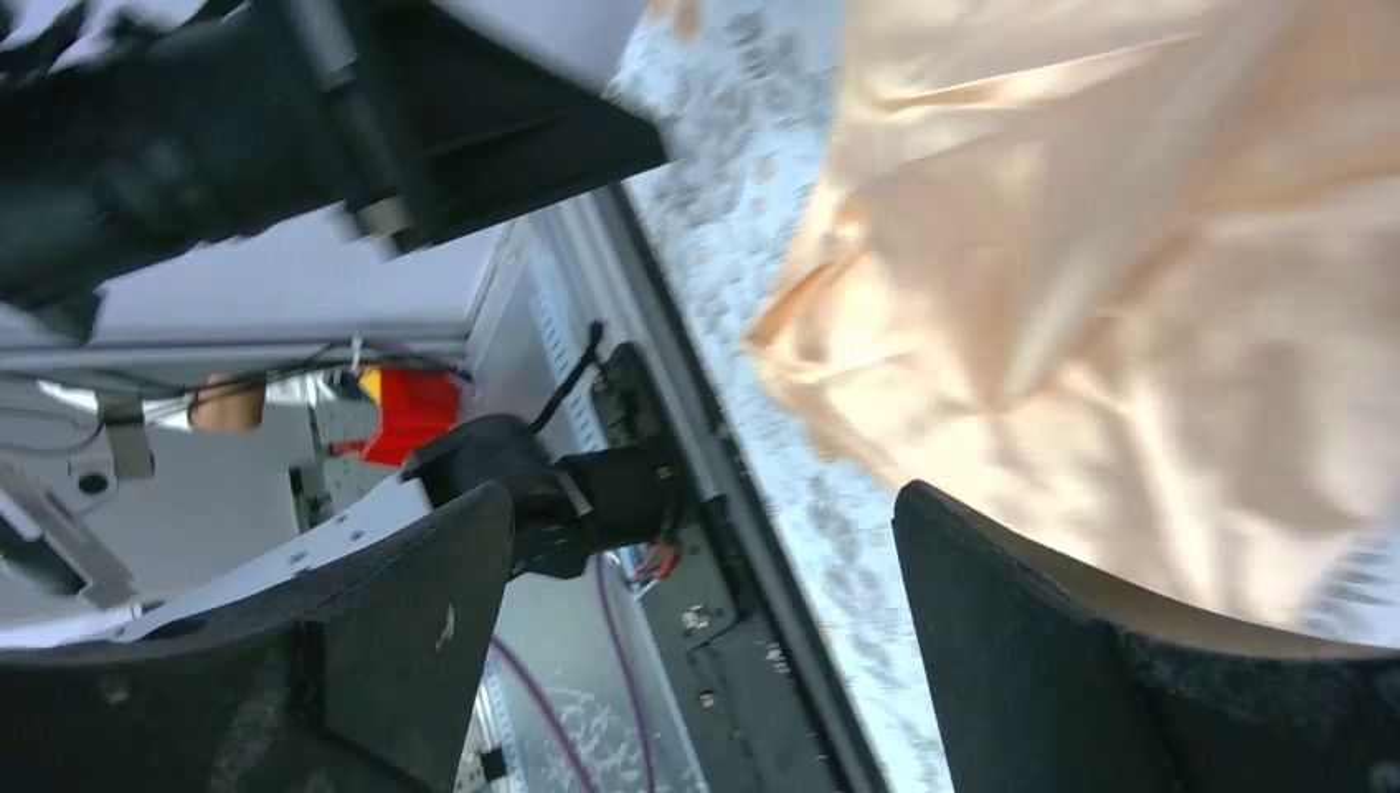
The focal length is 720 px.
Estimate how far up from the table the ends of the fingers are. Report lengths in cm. 17.1 centimeters
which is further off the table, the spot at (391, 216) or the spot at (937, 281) the spot at (391, 216)
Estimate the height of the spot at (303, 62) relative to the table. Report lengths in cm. 22.5 centimeters
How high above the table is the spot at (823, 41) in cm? 0.0 centimeters
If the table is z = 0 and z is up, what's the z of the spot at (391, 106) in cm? 20.7 centimeters
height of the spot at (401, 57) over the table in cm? 20.1 centimeters
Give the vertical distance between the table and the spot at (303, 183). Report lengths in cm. 22.4 centimeters
